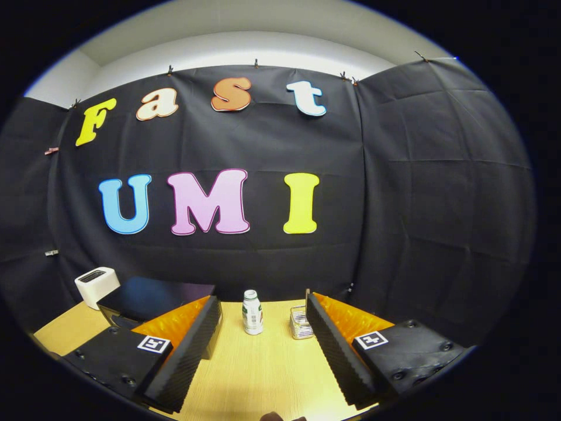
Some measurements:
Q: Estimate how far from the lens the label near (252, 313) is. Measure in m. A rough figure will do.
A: 0.50m from the camera.
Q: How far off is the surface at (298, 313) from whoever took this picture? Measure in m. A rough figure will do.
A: 0.56m.
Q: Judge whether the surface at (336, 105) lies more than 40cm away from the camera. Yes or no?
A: yes
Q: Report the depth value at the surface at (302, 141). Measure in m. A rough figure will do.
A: Depth: 0.94m.
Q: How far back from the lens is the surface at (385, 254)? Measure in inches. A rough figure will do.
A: Close to 37in.
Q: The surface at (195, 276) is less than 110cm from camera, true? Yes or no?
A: yes
